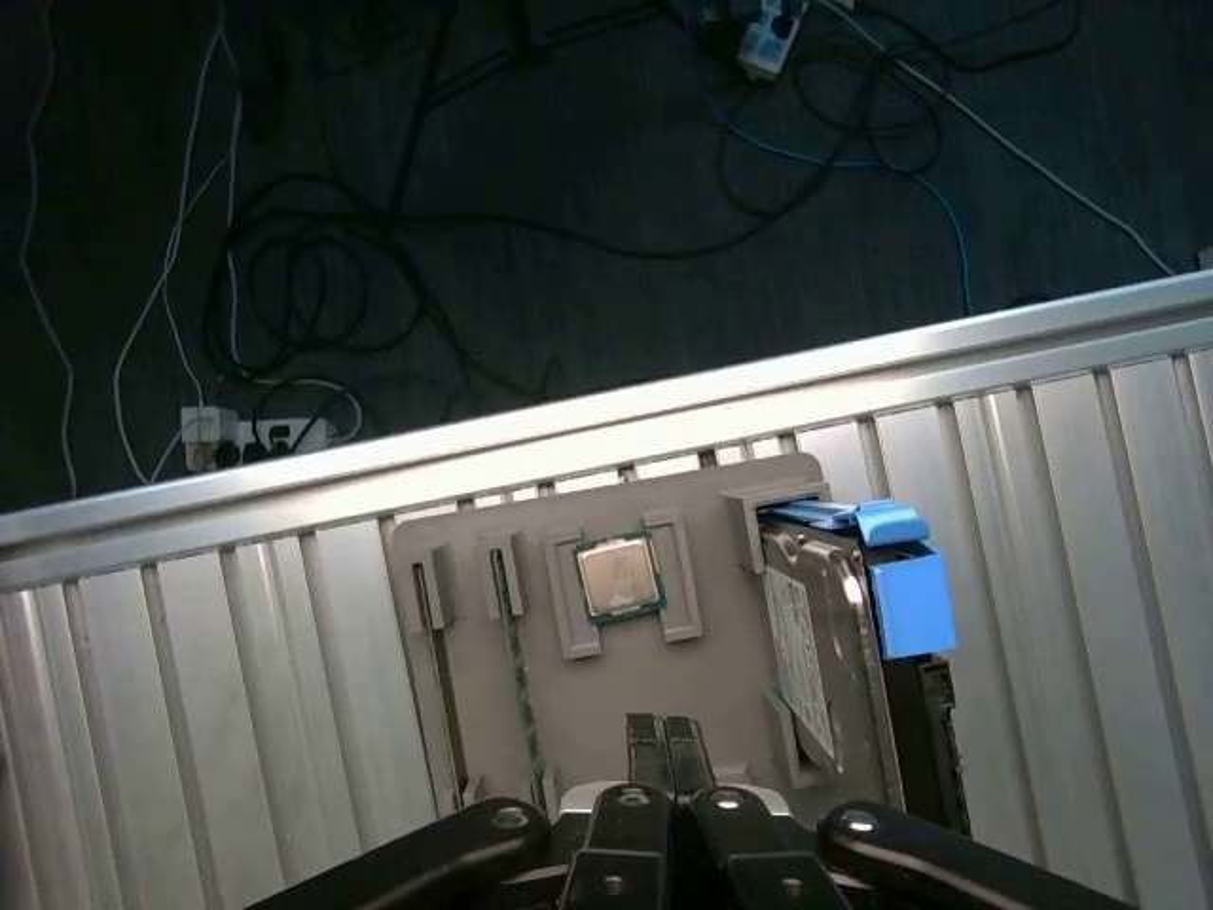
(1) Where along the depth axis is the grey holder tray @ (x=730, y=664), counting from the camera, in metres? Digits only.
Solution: 0.354
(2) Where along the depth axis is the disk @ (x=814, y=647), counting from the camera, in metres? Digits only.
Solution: 0.261
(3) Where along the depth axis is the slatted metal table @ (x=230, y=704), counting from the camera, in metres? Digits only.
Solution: 0.363
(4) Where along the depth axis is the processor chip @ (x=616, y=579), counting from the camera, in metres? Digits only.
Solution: 0.346
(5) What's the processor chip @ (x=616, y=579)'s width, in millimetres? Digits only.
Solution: 34
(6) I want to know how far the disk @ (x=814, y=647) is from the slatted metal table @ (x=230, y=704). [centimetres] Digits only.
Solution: 28.0
